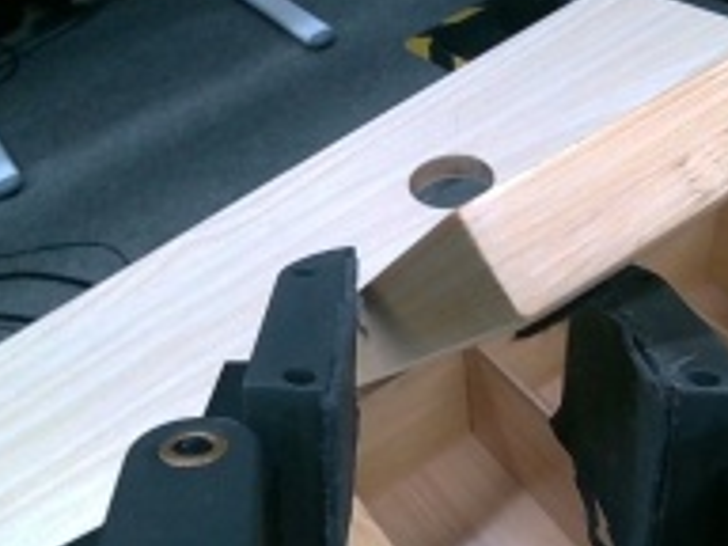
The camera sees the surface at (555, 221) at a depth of 8 cm.
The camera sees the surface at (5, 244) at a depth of 162 cm.
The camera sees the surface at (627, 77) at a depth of 54 cm.
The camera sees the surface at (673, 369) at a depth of 8 cm.
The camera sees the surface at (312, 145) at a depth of 171 cm.
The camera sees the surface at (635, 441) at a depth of 8 cm.
